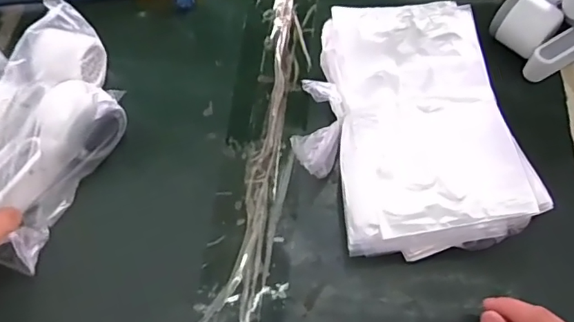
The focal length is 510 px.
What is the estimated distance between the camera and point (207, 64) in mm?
554

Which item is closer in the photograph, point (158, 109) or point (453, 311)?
point (453, 311)

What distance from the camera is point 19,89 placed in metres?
0.476

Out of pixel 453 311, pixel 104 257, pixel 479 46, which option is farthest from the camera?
pixel 104 257

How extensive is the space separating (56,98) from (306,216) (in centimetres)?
25.0

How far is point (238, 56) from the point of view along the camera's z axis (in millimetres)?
554

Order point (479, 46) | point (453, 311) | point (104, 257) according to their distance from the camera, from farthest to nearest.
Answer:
point (104, 257), point (479, 46), point (453, 311)

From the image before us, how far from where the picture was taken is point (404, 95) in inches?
17.17

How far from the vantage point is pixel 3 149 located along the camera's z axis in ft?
1.491

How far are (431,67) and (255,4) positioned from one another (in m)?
0.228

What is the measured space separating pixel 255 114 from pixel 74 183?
176mm

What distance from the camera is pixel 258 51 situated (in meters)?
0.553

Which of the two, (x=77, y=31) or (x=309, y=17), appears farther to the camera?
(x=309, y=17)

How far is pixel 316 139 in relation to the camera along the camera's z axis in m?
0.478

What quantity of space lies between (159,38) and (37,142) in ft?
0.574

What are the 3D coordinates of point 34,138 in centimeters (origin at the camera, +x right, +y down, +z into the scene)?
(-21.4, -2.0, 45.9)

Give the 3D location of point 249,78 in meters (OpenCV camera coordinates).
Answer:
(-0.037, -0.088, 0.537)

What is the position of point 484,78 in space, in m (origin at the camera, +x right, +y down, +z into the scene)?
(0.186, -0.078, 0.454)

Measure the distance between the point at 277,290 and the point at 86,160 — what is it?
210mm

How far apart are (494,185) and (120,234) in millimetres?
363

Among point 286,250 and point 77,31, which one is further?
point 77,31

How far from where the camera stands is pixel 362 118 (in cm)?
43.5

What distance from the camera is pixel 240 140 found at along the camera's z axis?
1.654ft
